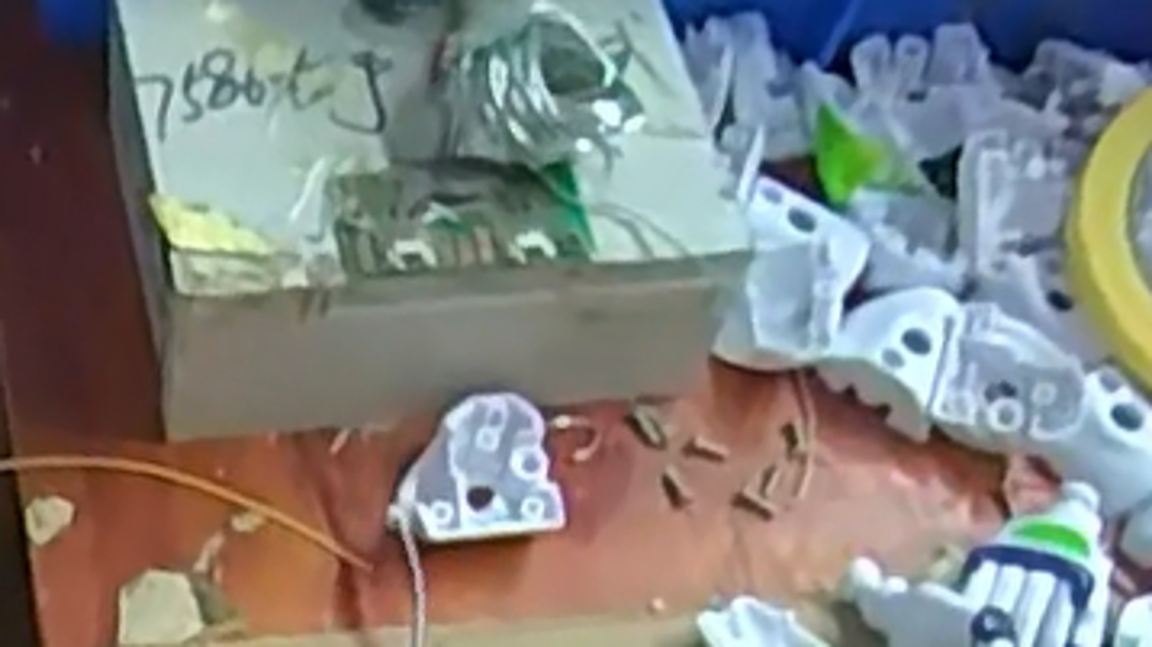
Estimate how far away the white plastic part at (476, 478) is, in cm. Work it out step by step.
Edge pixels: (387, 510), (565, 510)
Real size: about 3.8 cm
Apparent size = 565 - 387 = 178 px
Focal length: about 1830 px
Distance = focal length * real size / apparent size = 1830 * 3.8 / 178 = 39.1 cm
